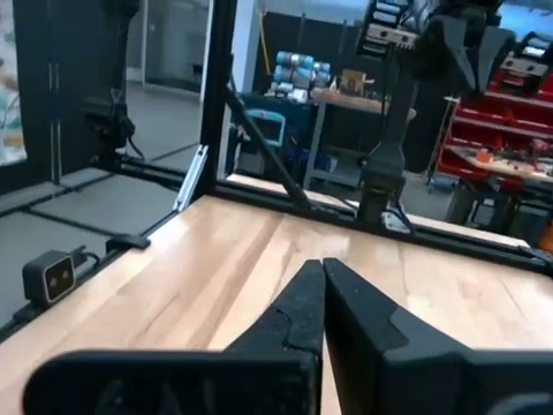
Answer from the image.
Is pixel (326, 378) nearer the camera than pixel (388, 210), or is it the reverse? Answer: Pixel (326, 378)
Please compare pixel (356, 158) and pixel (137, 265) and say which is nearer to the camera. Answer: Pixel (137, 265)
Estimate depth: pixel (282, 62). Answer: 2.77 m
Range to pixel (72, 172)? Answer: 3.02 m
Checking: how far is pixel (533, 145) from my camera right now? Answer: 3.16 m
